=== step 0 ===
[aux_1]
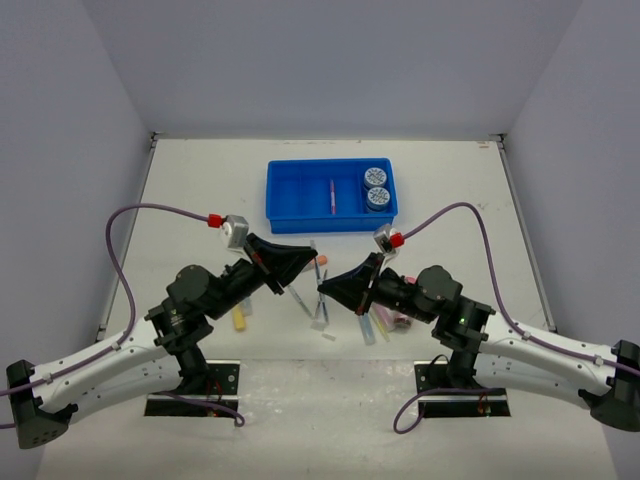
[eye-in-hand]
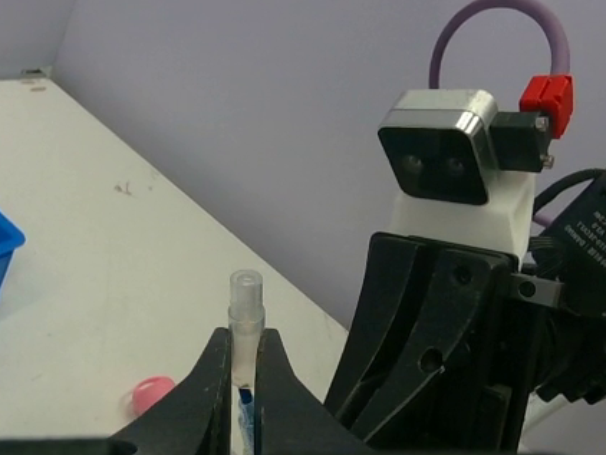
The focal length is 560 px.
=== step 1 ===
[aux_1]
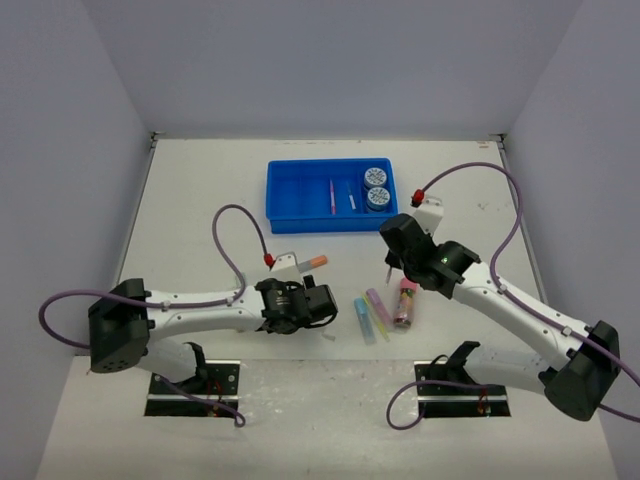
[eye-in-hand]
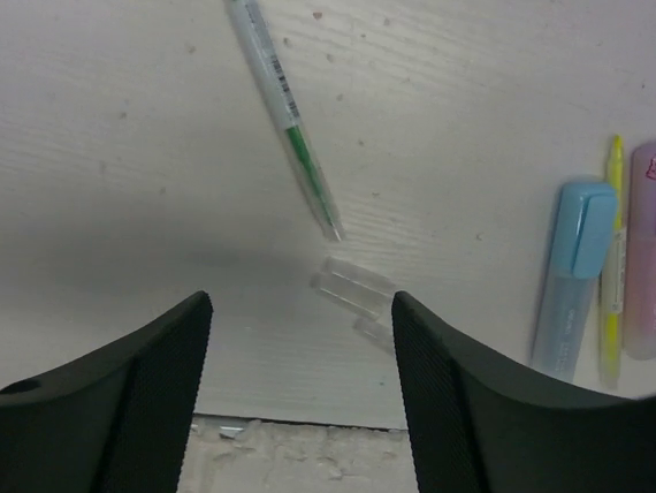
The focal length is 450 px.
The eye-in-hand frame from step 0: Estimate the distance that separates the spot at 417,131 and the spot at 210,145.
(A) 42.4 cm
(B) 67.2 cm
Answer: B
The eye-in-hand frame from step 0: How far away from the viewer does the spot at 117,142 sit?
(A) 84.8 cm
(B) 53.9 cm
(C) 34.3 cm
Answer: A
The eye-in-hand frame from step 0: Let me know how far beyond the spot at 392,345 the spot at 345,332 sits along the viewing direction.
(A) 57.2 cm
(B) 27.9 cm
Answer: A
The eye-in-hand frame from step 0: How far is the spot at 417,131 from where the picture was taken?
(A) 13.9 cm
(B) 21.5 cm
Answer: B
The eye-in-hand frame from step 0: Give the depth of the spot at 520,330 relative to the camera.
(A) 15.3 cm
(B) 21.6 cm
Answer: B
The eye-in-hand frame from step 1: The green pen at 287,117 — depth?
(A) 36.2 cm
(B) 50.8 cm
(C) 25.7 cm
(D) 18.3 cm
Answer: D
